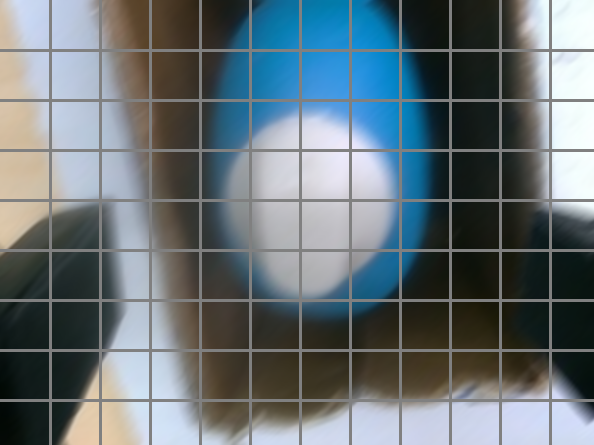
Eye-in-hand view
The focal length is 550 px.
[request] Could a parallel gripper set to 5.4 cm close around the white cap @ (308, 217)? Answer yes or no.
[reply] Yes.
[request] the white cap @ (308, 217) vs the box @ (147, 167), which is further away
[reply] The box.
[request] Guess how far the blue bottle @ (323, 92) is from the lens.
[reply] 11.5 cm.
